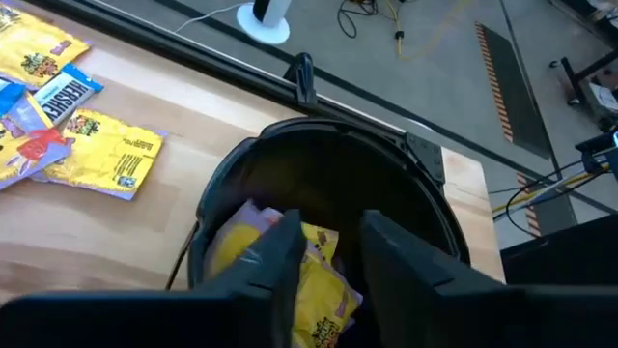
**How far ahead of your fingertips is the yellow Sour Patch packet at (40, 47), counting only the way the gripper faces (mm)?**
201 mm

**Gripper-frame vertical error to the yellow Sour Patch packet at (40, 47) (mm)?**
Up 61 mm

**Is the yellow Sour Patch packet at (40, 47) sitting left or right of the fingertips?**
Left

